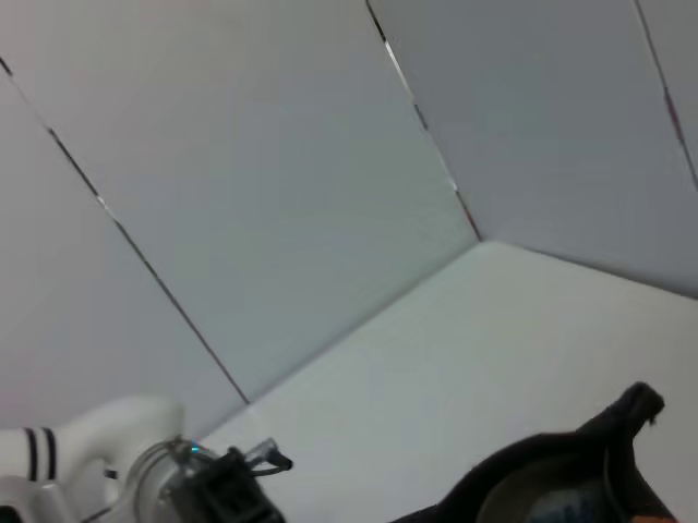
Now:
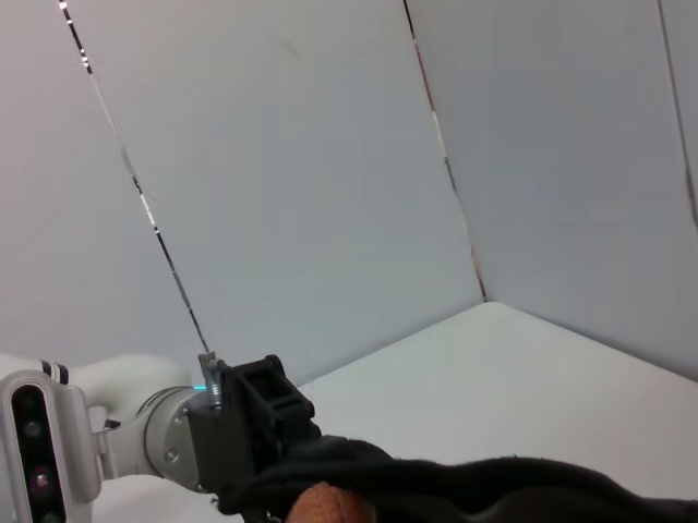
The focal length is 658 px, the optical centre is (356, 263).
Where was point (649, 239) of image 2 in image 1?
[632, 165]
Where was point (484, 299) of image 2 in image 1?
[479, 239]
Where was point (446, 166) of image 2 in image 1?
[416, 111]
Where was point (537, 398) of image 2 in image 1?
[543, 342]
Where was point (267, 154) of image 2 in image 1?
[226, 139]
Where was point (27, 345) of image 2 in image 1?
[29, 381]
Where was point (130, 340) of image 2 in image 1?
[130, 354]
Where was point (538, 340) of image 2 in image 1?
[537, 277]
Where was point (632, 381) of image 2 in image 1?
[636, 310]
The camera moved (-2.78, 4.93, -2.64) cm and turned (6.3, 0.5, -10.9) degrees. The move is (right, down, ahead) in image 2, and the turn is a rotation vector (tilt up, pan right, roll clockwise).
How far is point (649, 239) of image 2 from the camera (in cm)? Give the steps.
Match in image 1: (632, 165)
Lens distortion: small
Corrected for the turn = (632, 165) rotated by (-6.3, -0.5, 10.9) degrees = (630, 291)
Parallax in y = 291 - 239 = 52 px
Pixels from centre = 291 - 263 = 28 px
Depth = (focal length * move down - pixels from centre * move ahead) / parallax = (658 * 4.93 - 28 * (-2.64)) / 52 = (3243.94 - (-73.92)) / 52 = 3317.86 / 52 = 63.8 cm
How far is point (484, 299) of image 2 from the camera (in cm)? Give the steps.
Match in image 1: (479, 239)
Lens distortion: small
Corrected for the turn = (479, 239) rotated by (-6.3, -0.5, 10.9) degrees = (469, 334)
Parallax in y = 334 - 299 = 35 px
Pixels from centre = 334 - 263 = 71 px
Depth = (focal length * move down - pixels from centre * move ahead) / parallax = (658 * 4.93 - 71 * (-2.64)) / 35 = (3243.94 - (-187.44)) / 35 = 3431.38 / 35 = 98.0 cm
